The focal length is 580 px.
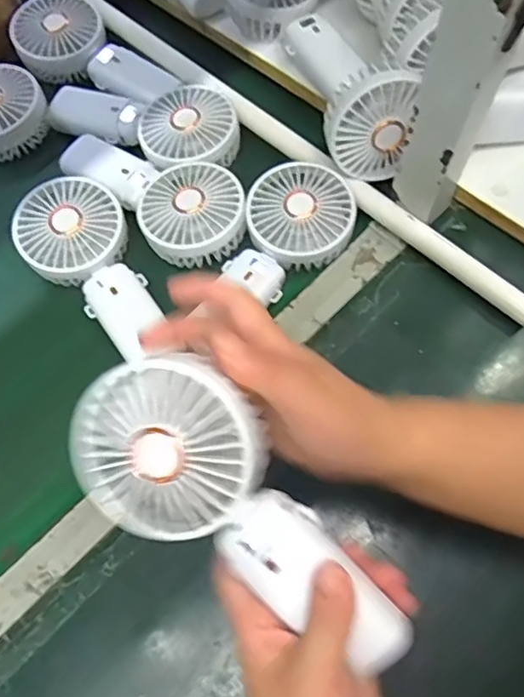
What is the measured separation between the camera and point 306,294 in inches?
19.18

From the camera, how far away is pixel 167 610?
0.385 metres

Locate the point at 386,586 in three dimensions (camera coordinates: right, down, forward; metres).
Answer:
(0.061, 0.117, 0.287)

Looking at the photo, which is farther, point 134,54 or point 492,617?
point 134,54

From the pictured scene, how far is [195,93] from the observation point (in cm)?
52.7

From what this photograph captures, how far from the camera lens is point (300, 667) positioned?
0.255 metres

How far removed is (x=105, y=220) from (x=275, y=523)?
0.303 metres

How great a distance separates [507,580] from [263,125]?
418 mm

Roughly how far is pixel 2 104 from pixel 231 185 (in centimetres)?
23.2

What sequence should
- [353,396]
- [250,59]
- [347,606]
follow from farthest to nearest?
[250,59]
[353,396]
[347,606]

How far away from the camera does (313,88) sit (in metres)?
0.534

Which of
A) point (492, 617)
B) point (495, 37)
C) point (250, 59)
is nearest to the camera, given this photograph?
point (495, 37)

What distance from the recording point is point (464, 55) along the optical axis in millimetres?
347

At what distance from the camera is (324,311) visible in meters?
0.474

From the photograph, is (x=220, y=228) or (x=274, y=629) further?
(x=220, y=228)

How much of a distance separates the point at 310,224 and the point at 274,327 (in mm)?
192

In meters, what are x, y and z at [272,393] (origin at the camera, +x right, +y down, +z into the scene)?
(0.005, 0.022, 0.279)

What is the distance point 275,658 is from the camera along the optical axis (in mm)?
271

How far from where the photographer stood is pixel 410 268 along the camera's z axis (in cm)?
48.2

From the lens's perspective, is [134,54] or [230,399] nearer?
[230,399]

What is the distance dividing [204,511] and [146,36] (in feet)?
1.639

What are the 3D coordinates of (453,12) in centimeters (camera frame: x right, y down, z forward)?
(10.8, -18.9, 33.2)

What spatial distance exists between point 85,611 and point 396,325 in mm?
305
